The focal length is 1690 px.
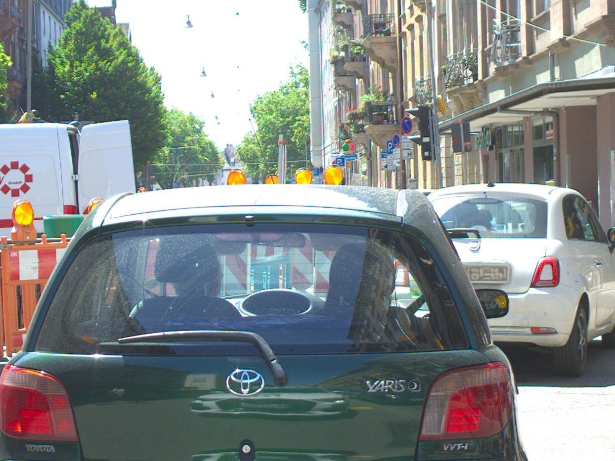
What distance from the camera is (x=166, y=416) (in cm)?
453

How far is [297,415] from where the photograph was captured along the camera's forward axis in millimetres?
4577

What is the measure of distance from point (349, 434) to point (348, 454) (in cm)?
5

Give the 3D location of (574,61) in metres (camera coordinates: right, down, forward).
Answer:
(5.34, -3.37, 34.11)

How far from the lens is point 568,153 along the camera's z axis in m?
33.6

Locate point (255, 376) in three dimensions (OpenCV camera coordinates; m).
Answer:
(-0.14, 0.40, 4.68)

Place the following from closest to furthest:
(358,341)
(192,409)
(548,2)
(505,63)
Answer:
(192,409) → (358,341) → (548,2) → (505,63)

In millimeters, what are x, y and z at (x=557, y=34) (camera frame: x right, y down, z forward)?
(5290, -4129, 36012)

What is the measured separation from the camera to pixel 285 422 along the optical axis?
179 inches

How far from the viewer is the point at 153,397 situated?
15.0ft

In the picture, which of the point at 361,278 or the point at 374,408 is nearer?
the point at 374,408

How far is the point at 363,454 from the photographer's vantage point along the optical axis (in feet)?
14.9

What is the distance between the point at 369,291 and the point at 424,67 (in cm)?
5821

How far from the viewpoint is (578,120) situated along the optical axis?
33087 mm

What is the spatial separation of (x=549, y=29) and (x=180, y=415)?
3315 cm

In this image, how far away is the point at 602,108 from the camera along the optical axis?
32915 mm

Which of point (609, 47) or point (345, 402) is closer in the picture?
point (345, 402)

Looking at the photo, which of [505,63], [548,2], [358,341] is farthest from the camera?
[505,63]

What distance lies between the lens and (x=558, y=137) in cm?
3525

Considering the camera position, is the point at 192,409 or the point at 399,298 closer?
the point at 192,409

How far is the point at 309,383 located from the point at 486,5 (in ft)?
140

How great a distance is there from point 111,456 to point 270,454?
457 mm

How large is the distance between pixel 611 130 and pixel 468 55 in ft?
66.7
